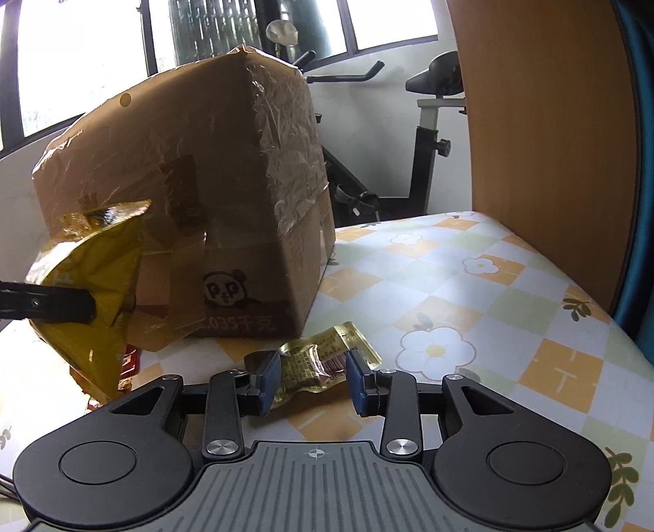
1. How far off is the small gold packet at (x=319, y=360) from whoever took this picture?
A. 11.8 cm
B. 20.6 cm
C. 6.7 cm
B.
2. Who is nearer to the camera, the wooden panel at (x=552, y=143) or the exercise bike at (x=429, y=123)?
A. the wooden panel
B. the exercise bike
A.
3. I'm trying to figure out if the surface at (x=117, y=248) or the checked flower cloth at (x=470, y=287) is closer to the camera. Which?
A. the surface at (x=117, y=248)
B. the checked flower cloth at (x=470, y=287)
A.
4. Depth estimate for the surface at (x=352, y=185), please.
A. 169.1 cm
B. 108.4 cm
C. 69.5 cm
B.
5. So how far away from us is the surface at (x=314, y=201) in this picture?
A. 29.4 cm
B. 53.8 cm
A.
